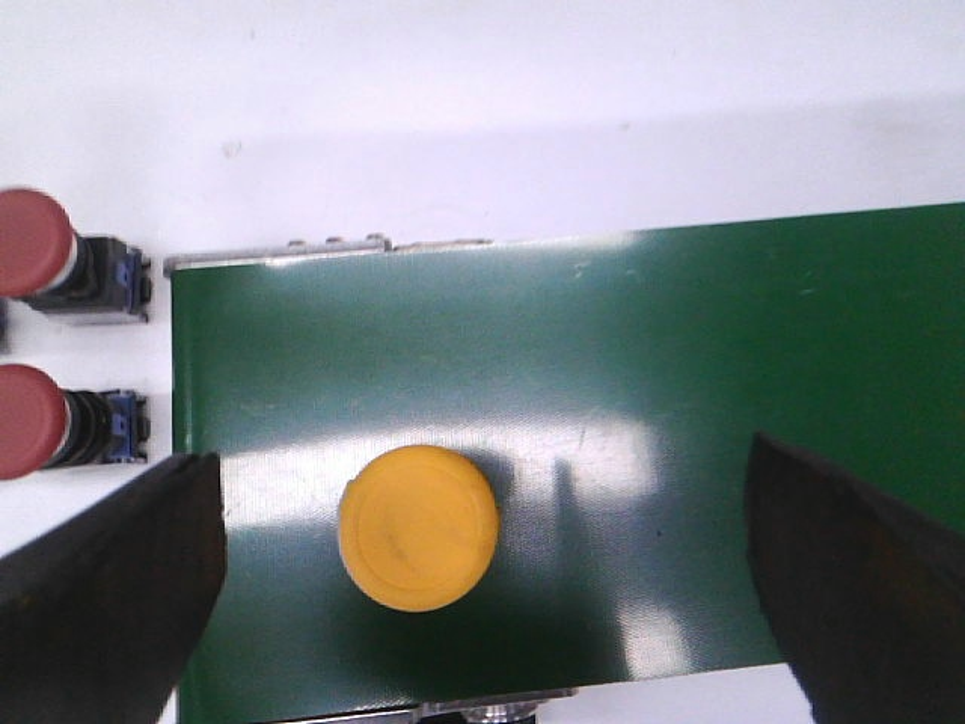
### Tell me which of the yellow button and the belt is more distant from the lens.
The farther one is the belt.

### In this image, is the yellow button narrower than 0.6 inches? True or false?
false

